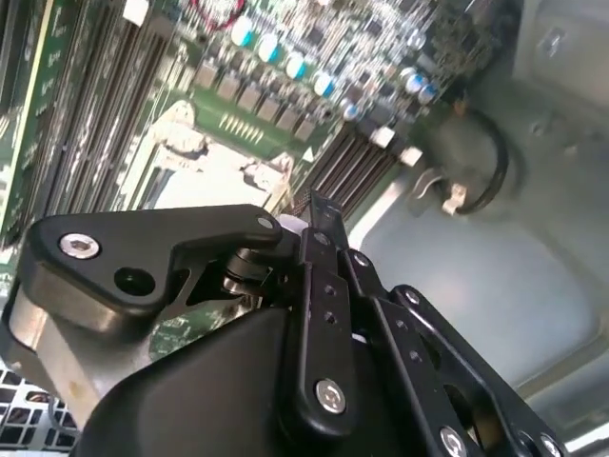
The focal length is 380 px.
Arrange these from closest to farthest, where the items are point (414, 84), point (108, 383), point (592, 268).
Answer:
point (108, 383)
point (592, 268)
point (414, 84)

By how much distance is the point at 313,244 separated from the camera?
0.112 m

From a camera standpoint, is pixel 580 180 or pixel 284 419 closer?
pixel 284 419

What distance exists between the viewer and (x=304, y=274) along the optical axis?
93mm

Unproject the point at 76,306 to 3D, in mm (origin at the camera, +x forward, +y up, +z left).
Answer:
(62, -13, 38)

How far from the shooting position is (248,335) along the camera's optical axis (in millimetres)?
75

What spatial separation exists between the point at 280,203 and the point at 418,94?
9.1 centimetres

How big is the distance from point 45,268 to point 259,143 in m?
0.139

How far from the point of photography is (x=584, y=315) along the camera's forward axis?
120 mm

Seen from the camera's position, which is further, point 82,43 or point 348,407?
point 82,43

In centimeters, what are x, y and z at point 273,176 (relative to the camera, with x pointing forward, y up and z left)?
(19.9, 2.7, 1.6)

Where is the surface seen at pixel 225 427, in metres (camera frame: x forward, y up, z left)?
(0.057, -0.030, 0.012)

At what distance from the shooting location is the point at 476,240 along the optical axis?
6.45 inches

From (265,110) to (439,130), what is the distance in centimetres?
9.3

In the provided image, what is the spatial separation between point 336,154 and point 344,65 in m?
0.046

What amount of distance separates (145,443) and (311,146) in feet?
0.538

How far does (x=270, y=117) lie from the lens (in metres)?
0.176

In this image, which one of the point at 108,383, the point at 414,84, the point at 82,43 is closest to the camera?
the point at 108,383

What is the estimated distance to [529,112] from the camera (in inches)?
6.02

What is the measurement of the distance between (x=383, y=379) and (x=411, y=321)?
0.067 ft

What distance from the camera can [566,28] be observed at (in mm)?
108

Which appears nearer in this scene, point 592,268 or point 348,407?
point 348,407

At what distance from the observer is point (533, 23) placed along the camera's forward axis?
0.394ft
